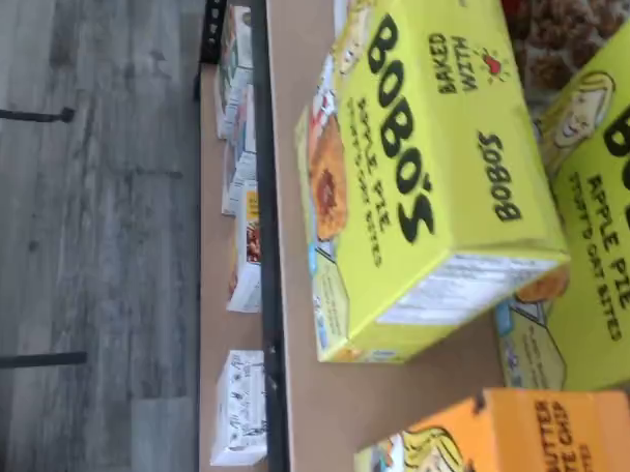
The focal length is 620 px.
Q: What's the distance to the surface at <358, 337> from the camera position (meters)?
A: 0.292 meters
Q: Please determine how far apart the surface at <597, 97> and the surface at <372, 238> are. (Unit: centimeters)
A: 13.1 centimeters
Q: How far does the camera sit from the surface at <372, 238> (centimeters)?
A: 26.6 centimeters
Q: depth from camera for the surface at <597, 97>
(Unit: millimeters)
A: 296 millimeters
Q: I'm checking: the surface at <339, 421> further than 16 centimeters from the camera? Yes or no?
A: yes
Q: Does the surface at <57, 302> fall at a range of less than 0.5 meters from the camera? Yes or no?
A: no
